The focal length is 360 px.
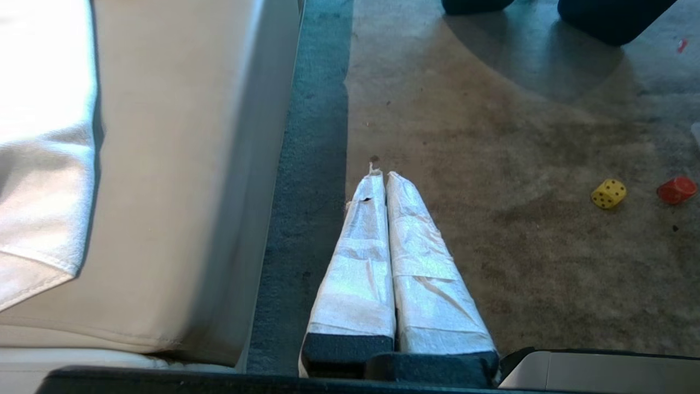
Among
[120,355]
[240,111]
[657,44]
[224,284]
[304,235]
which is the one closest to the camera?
[120,355]

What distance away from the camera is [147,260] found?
32.3 centimetres

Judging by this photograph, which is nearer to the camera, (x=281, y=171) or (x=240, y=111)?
(x=240, y=111)

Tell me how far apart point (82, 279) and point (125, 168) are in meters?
0.111

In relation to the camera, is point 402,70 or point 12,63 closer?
point 12,63

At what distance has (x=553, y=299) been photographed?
2.380 ft

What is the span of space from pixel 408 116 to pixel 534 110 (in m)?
0.339

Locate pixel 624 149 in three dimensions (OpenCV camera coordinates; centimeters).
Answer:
(69.1, -13.5, 89.0)

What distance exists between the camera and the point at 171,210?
1.126ft

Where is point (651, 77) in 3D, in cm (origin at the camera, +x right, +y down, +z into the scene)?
(85.9, -35.8, 100.4)

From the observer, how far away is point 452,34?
109.2 centimetres

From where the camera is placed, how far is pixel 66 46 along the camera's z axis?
0.398m

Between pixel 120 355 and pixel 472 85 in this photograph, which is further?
pixel 472 85

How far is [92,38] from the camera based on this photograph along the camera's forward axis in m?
0.415

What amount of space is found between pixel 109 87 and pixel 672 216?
3.606 feet

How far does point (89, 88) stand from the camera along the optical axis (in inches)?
14.77

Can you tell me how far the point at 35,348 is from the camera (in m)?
0.303

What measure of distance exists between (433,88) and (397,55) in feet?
0.529

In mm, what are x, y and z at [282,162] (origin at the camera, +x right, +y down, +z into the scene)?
(-170, -98, 880)

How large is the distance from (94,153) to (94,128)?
0.103 ft

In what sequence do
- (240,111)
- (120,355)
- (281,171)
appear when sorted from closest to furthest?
(120,355), (240,111), (281,171)

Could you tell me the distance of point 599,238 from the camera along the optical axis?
2.570 ft

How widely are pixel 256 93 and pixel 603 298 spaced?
77.5 cm
